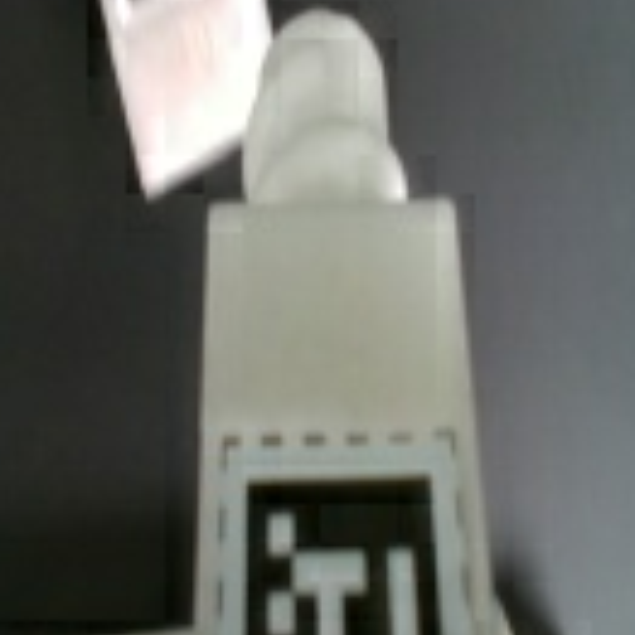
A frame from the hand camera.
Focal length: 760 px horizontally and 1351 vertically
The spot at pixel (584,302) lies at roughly 0.19 metres from the camera.
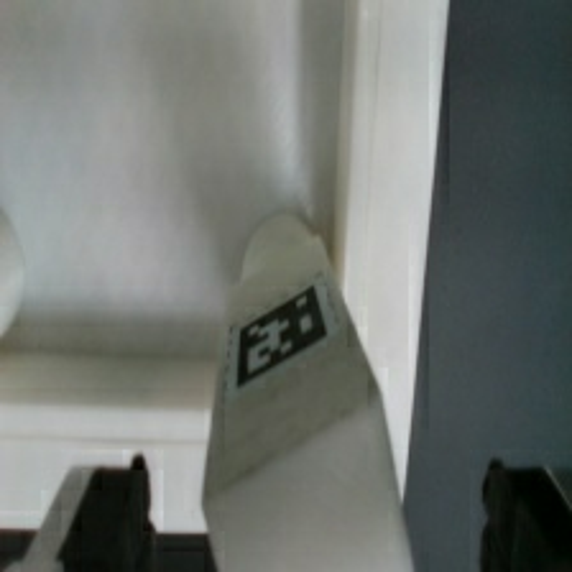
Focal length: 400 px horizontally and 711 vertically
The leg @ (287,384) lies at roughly 0.08 metres from the camera.
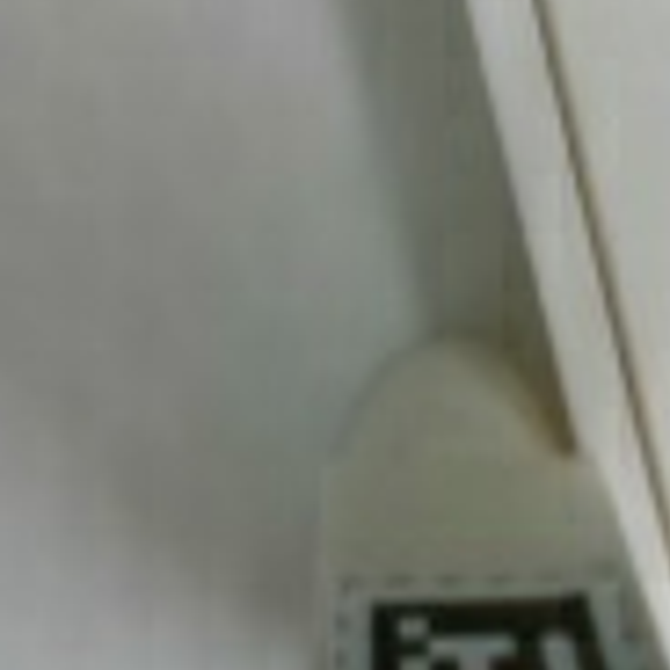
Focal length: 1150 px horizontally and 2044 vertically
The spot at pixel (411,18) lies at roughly 0.15 metres from the camera.
